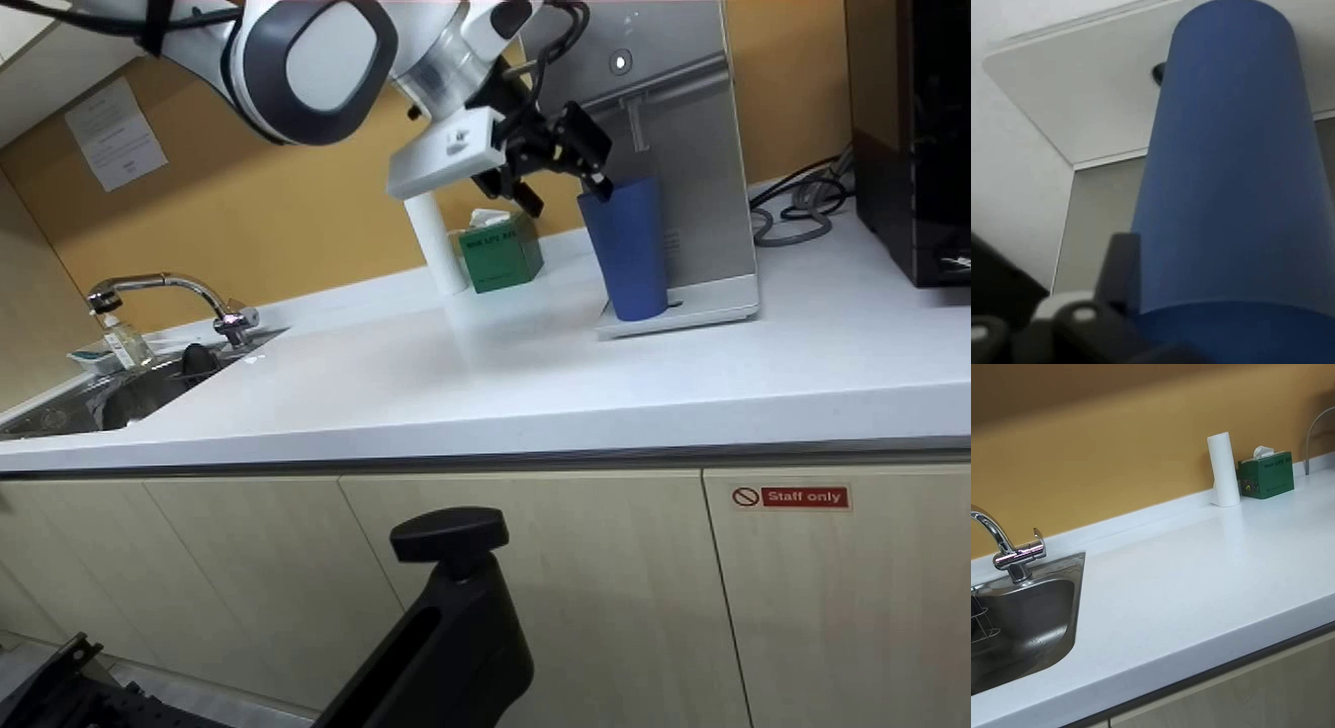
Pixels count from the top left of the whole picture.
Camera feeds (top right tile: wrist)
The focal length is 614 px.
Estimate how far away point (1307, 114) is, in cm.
24.8
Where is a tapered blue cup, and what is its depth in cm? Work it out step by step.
Location: (1240, 170)
Endpoints: (1133, 219), (1327, 178)
Apparent span = sqrt((1327 - 1133)**2 + (219 - 178)**2) = 198 px
Actual span ~ 7.4 cm
Distance from the camera = focal length * actual span / apparent span = 614 * 7.4 / 198 = 22.9 cm
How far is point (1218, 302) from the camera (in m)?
0.18
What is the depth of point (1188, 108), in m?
0.24
